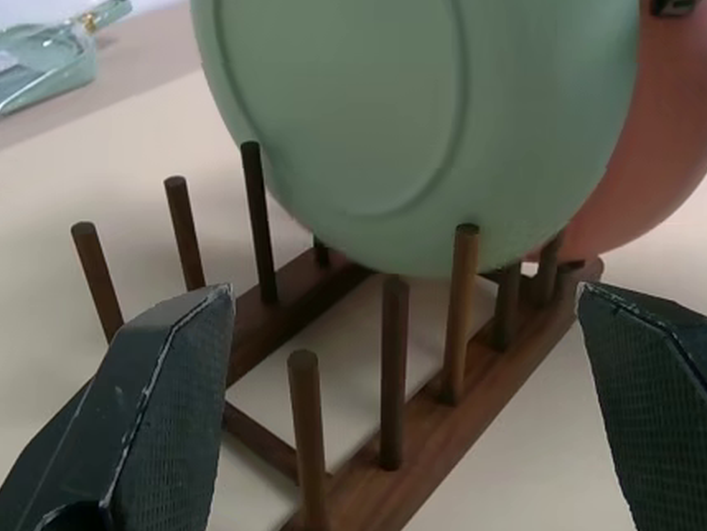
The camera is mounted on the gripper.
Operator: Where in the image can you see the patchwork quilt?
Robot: Not visible.
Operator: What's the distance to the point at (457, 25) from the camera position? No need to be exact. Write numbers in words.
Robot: Nineteen centimetres.
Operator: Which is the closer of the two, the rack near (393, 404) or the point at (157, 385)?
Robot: The point at (157, 385).
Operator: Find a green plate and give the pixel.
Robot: (412, 50)
